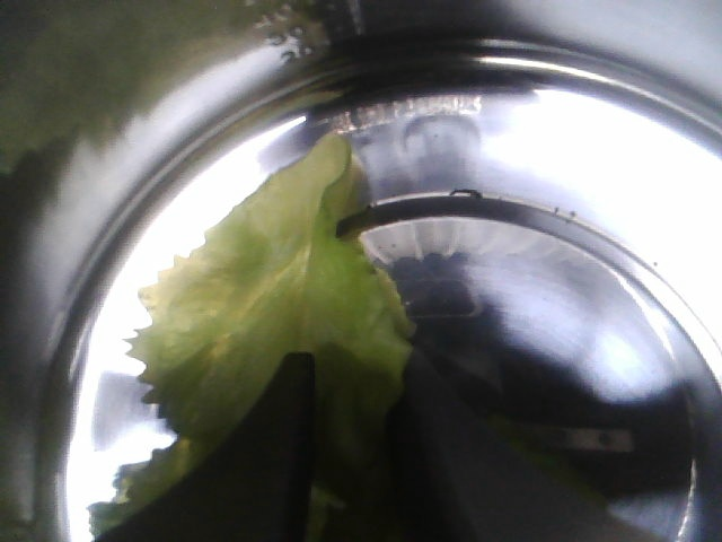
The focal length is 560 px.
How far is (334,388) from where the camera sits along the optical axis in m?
0.109

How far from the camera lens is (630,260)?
0.121m

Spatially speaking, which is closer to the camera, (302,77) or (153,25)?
(153,25)

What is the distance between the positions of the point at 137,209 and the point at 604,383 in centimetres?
12.0

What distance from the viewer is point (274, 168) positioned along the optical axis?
14.1 centimetres

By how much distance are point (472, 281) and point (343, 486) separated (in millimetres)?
51

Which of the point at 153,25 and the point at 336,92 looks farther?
the point at 336,92

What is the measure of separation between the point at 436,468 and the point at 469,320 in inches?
2.01

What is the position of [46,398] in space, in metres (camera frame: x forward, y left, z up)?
(0.138, 0.073, -0.037)

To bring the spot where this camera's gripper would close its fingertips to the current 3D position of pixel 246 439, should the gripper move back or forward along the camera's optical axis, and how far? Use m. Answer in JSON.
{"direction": "back", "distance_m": 0.039}

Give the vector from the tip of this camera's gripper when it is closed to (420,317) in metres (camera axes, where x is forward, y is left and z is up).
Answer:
(0.006, -0.016, 0.014)

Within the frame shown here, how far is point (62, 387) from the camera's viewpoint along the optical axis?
5.64 inches

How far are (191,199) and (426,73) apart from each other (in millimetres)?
66

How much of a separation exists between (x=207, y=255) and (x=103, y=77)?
4.8 cm

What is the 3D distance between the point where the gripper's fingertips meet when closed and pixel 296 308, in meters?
0.021

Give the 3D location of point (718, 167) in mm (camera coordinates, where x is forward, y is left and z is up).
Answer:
(117, -77, 17)

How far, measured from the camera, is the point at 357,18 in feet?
0.389

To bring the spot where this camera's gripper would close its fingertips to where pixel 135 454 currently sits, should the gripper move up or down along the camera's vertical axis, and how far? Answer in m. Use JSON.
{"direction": "down", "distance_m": 0.020}

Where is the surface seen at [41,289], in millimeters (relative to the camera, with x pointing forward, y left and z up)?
(132, 71, -10)

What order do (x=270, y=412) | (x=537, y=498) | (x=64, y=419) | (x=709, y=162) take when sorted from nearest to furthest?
(x=537, y=498)
(x=270, y=412)
(x=709, y=162)
(x=64, y=419)

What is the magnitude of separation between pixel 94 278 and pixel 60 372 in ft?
0.082

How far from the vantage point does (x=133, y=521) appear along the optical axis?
63 millimetres

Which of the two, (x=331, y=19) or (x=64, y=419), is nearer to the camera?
(x=331, y=19)

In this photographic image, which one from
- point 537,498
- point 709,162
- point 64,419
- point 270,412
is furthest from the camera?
point 64,419

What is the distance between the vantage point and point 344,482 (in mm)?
106

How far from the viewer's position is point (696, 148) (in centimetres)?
11.7

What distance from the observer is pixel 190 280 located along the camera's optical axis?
14.2cm
